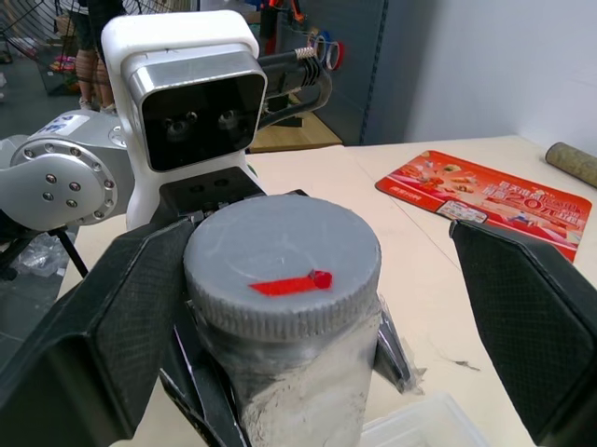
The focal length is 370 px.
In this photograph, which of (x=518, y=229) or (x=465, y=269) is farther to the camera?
(x=518, y=229)

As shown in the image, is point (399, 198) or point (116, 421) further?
point (399, 198)

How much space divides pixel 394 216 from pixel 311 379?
42.3cm

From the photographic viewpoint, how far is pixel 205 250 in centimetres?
8.6

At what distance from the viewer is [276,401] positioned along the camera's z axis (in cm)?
8.3

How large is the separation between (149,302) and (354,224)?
52 millimetres

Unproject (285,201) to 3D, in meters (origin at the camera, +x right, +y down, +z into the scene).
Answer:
(-0.003, -0.006, 0.110)

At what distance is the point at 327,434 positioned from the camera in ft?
0.33

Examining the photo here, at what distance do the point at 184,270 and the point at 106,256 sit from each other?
19 millimetres

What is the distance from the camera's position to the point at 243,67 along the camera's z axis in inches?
4.46

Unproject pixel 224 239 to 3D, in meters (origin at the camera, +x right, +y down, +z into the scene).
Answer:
(-0.017, 0.004, 0.091)

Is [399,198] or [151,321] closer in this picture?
[151,321]

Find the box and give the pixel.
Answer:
(429, 424)

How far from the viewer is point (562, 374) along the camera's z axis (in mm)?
60

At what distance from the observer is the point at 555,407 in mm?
62

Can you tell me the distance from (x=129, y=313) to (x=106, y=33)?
0.288 feet

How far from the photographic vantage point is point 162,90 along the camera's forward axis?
0.335ft

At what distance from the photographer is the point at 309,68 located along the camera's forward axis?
0.15 metres
